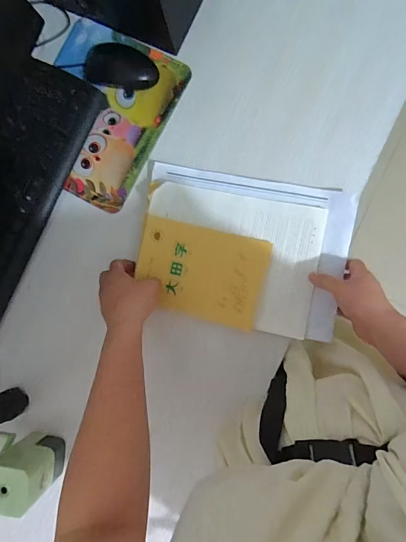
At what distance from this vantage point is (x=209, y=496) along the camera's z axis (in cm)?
25.8

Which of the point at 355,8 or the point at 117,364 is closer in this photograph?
the point at 117,364

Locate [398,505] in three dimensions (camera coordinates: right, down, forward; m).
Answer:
(0.111, 0.132, 0.200)

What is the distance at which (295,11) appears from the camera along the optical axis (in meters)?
0.51

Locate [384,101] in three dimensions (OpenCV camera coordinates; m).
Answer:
(0.260, -0.242, 0.506)

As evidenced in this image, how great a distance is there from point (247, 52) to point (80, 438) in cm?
54.9

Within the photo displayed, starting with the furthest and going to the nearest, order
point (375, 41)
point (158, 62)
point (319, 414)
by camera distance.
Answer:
point (158, 62)
point (375, 41)
point (319, 414)

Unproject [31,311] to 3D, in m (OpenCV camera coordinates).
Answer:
(-0.270, 0.063, 0.557)

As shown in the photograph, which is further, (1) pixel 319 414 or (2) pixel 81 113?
(2) pixel 81 113

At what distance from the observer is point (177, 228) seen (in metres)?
0.51

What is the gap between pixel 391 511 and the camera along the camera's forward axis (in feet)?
0.66

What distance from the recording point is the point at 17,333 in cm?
55.8

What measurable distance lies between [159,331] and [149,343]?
0.02 m

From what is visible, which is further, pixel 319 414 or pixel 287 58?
pixel 287 58

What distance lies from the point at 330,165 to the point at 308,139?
5.0 centimetres

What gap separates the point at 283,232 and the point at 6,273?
42.6 cm

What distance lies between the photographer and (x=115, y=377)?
0.38 m

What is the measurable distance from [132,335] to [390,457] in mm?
271

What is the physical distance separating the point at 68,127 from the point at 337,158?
40.9cm

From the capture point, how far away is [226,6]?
52.8 centimetres

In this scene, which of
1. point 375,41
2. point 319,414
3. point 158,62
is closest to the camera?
point 319,414

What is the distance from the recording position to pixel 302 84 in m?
0.51

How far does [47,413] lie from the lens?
54.5cm
